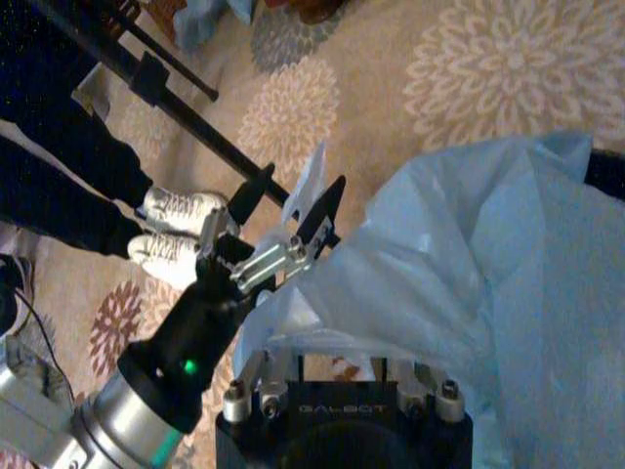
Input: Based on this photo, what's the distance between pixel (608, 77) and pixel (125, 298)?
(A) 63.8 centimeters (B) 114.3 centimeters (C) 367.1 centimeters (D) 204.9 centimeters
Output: (B)
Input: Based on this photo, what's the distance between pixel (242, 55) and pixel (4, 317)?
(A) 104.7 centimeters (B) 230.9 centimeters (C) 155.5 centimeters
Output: (A)
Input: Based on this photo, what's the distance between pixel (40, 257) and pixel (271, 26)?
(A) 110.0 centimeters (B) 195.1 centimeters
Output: (A)
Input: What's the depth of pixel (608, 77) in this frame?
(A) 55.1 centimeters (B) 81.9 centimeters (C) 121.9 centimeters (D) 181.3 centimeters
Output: (A)
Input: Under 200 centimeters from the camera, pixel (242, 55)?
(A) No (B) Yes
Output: (B)
